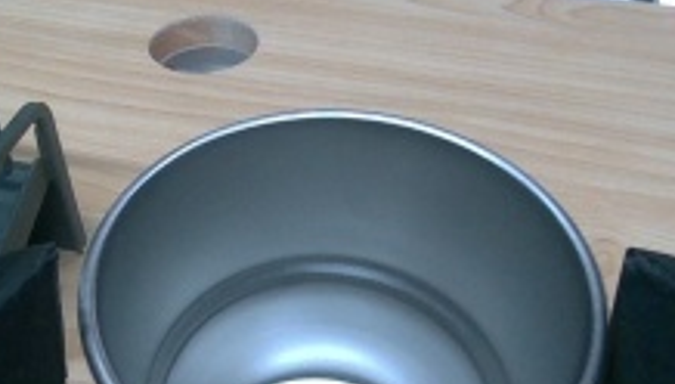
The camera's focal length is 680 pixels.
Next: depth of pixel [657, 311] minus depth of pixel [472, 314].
approx. -4.2 cm

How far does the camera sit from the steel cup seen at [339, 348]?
approx. 14.8 cm

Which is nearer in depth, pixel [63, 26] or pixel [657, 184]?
pixel [657, 184]

